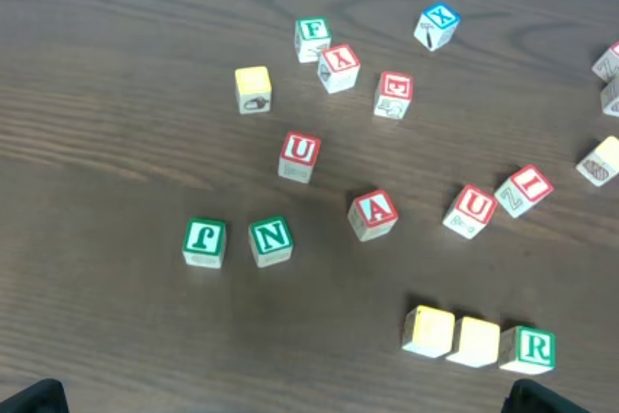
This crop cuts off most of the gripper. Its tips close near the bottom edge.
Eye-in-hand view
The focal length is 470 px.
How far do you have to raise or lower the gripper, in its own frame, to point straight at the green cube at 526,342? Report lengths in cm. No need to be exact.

The up/down offset of the green cube at 526,342 from the tool axis, in the gripper's frame, is 16 cm down.

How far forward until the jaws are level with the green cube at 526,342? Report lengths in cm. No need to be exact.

About 22 cm along the axis.

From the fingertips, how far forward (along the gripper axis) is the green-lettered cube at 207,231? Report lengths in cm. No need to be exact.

Around 27 cm forward.

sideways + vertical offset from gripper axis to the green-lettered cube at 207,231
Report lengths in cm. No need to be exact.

Move the gripper 6 cm left and 9 cm down.

